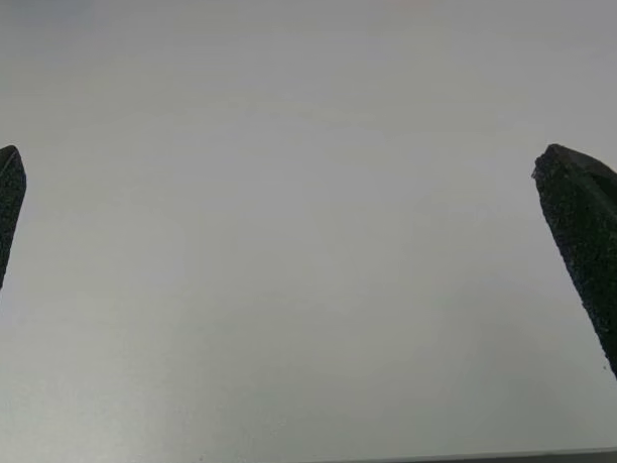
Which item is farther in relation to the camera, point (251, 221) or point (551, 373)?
point (251, 221)

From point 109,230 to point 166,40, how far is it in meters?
0.179

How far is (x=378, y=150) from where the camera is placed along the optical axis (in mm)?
335

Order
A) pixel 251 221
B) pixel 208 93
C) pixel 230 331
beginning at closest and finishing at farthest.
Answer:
pixel 230 331, pixel 251 221, pixel 208 93

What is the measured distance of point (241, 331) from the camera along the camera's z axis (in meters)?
0.257

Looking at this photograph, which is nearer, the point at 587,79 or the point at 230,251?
the point at 230,251

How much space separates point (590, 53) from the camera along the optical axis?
398mm

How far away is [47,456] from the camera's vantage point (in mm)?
220

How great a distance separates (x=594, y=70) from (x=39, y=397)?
339 millimetres

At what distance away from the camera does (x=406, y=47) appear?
1.334ft

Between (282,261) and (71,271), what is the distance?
0.305ft

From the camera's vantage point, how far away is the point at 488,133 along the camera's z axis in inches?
13.52

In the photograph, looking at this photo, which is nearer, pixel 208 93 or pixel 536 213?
pixel 536 213

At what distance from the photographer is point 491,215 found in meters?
0.302

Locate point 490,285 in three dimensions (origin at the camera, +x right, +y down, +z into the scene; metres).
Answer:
(0.072, 0.021, 0.273)

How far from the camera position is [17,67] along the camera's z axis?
15.81 inches

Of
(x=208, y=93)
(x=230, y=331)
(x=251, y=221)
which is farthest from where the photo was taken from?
(x=208, y=93)

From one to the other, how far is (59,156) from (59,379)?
0.460 ft

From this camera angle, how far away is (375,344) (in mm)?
254

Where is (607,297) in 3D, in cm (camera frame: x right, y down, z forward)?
(4.5, 1.0, 10.5)

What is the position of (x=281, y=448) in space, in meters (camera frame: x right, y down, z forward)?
(-0.010, 0.072, 0.224)

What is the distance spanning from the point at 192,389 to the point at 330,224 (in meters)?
0.100

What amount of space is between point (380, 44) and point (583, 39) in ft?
0.400
